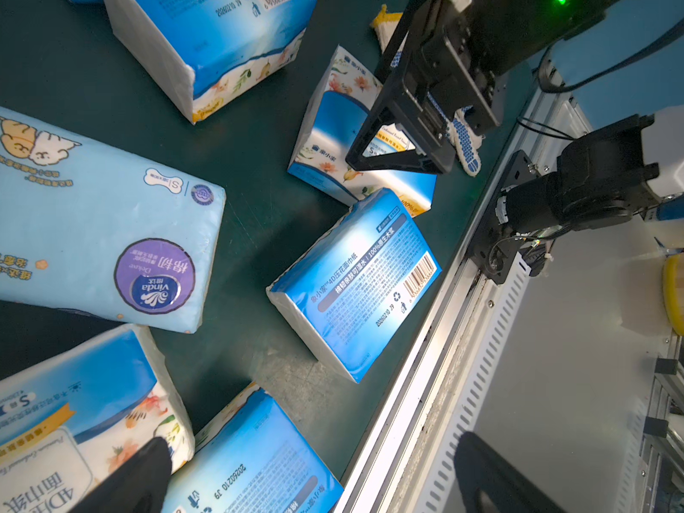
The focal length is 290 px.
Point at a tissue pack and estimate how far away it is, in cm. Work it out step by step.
Position in the image: (69, 225)
Opposite edges: (56, 307), (103, 144)
Size in pixels = √((103 - 56)² + (307 - 144)²) = 170 px
Actual size ≈ 9.5 cm
Distance = focal length × actual size / size in pixels = 290 × 9.5 / 170 = 16.2 cm
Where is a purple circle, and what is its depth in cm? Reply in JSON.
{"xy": [155, 280], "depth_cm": 18.0}
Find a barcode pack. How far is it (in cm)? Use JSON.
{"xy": [346, 294], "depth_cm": 22.1}
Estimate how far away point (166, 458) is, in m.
0.085
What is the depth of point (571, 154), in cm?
32.5
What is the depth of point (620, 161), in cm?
28.8
